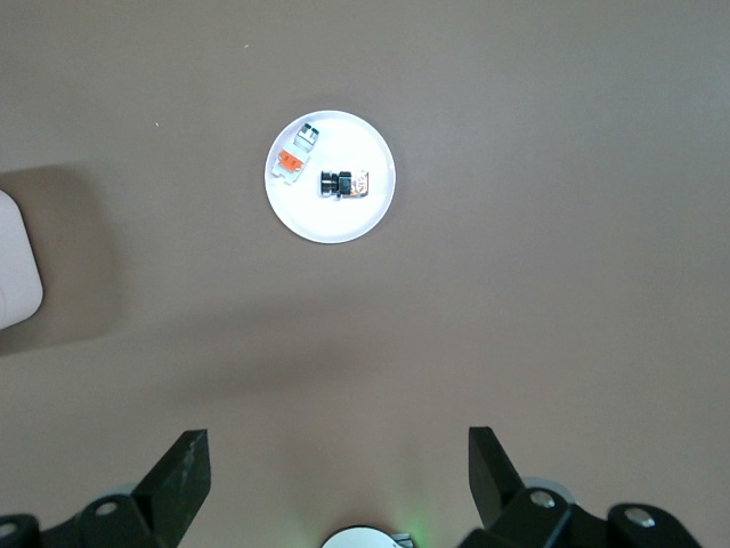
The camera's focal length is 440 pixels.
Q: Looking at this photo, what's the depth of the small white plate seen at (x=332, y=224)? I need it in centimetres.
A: Approximately 64.6cm
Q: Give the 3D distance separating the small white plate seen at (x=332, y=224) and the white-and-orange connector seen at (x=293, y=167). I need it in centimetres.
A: Approximately 9.7cm
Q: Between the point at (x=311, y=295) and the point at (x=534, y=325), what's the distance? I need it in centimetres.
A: Approximately 34.4cm
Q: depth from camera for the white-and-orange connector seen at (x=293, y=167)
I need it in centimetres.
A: Approximately 60.9cm
